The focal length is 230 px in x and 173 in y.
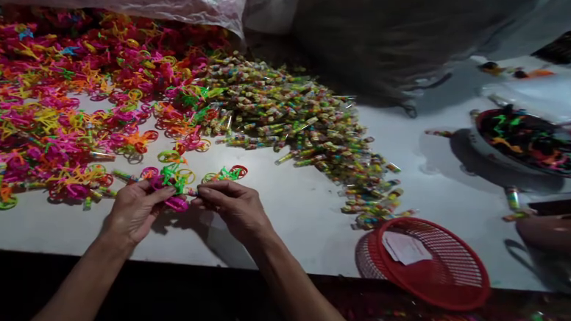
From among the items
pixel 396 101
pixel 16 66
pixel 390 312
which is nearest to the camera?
pixel 16 66

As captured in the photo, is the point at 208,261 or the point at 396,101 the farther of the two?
the point at 396,101

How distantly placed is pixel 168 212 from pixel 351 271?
0.947 feet

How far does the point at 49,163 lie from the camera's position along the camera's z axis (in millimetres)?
261

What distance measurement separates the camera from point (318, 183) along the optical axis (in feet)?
1.639

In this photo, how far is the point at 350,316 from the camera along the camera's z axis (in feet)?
1.812

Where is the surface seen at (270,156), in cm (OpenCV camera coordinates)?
(-3.2, -1.0, 48.5)

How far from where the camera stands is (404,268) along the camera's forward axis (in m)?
0.468

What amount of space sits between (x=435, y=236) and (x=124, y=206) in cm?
47.6

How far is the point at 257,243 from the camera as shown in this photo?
31.0 cm

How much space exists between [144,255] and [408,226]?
0.423 m

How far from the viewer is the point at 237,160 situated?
0.451 meters

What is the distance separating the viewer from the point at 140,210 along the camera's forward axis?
240mm

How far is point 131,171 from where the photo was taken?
34.2 centimetres

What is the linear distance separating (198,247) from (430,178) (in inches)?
18.98

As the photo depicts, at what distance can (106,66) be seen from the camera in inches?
16.38

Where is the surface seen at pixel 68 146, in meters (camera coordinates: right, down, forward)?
(-0.334, -0.024, 0.277)

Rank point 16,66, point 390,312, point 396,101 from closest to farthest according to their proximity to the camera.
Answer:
point 16,66 < point 390,312 < point 396,101

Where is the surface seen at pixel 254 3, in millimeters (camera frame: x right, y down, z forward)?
(-66, -501, 550)

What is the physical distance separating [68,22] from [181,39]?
27.7 centimetres

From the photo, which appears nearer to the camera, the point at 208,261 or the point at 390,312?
the point at 208,261

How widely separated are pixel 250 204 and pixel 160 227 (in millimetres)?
147

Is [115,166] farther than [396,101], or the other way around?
[396,101]
